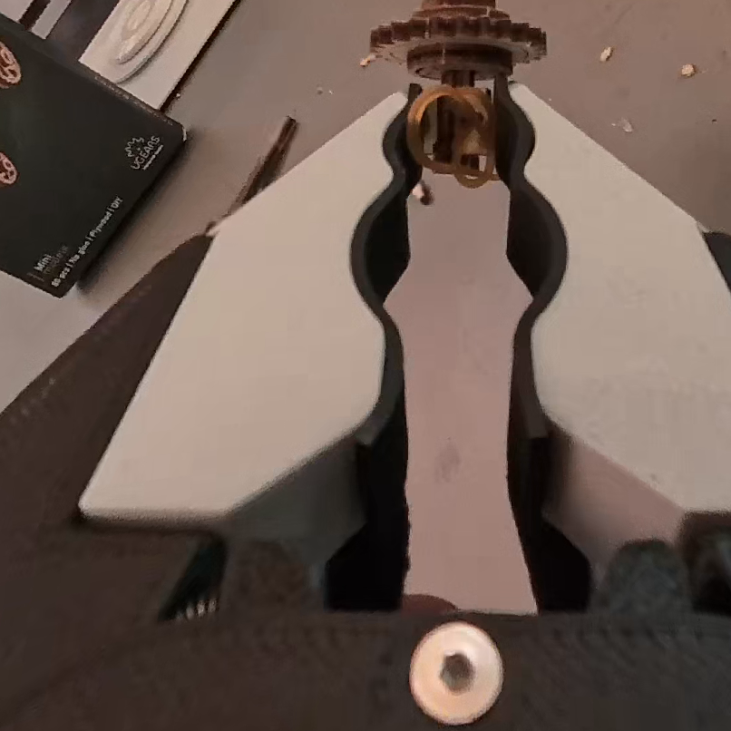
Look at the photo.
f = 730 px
### Is the small wooden gear assembly located at (454, 36) nearer to the camera than the spot at pixel (128, 435), or the other way round? Return JSON.
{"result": "spot at pixel (128, 435)"}

### Find the distance between the spot at pixel (502, 424) and the camera. Give it in millimeters. Return JSON.
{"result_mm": 175}

### What's the depth to the spot at pixel (461, 77)? Give it in millimeters. Return JSON.
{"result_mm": 125}

### What depth would a depth sensor at the camera report for the spot at pixel (539, 309)? Give it in millimeters. Return JSON.
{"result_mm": 99}

### I'd like the distance from the camera to the spot at pixel (57, 190). Give it in millimeters. Return JSON.
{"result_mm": 326}

